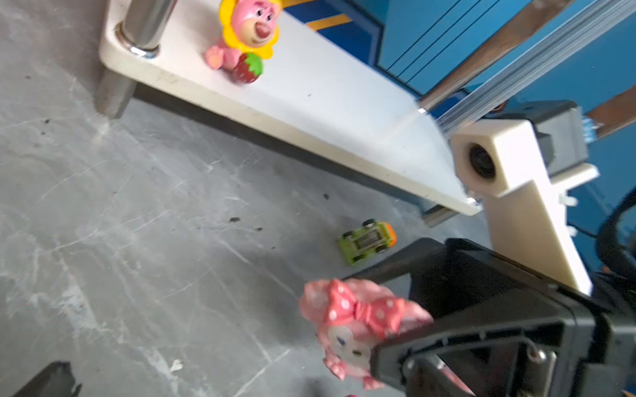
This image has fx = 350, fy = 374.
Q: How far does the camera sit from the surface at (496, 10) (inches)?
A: ~30.0 in
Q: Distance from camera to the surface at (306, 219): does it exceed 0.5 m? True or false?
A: false
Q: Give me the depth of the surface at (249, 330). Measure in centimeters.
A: ~24.5 cm
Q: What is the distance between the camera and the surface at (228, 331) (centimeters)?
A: ~23.2 cm
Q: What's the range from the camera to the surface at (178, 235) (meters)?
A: ~0.237 m
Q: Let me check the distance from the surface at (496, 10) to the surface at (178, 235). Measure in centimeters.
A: ~78.0 cm
